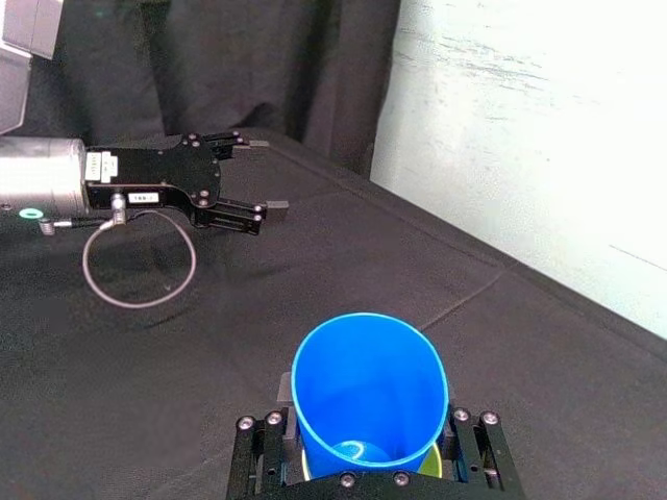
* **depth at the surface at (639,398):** 0.33 m
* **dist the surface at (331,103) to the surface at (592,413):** 0.73 m
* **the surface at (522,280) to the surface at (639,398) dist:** 0.16 m
